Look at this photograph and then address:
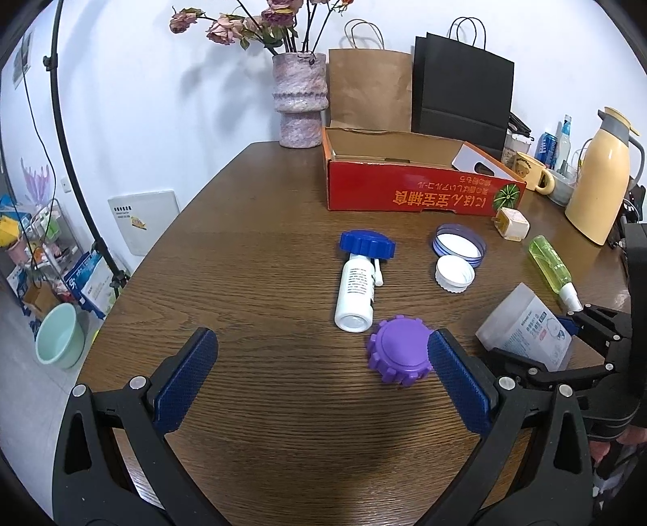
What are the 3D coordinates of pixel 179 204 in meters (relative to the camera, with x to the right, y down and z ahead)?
(-0.531, -0.192, 0.807)

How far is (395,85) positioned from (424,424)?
632mm

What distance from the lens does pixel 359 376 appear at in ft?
0.524

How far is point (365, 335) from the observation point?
7.31 inches

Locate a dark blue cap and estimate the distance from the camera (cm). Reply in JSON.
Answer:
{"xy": [366, 243], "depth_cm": 21.8}

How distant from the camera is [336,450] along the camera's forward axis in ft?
0.391

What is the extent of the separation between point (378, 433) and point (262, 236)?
235mm

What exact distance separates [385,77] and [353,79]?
78mm

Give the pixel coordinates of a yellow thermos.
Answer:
[603, 178]

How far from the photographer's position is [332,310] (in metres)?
0.206

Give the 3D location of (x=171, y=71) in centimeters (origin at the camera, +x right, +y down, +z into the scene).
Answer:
(-45.5, -55.8, 49.0)

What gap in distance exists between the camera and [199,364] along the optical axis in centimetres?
8.7

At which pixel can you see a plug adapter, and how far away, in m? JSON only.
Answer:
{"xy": [512, 223], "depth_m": 0.270}

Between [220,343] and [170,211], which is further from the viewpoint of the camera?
[170,211]

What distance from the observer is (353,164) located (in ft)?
0.919

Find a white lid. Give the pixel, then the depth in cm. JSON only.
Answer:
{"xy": [454, 273], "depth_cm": 21.4}

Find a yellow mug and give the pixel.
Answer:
(530, 170)

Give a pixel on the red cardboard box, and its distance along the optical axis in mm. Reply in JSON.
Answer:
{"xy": [404, 194], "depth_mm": 309}

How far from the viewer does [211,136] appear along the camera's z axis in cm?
64.2

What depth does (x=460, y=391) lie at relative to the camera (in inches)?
2.83

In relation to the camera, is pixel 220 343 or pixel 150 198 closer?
pixel 220 343

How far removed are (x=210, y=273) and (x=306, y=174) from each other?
0.867 ft

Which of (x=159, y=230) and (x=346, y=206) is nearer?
(x=346, y=206)
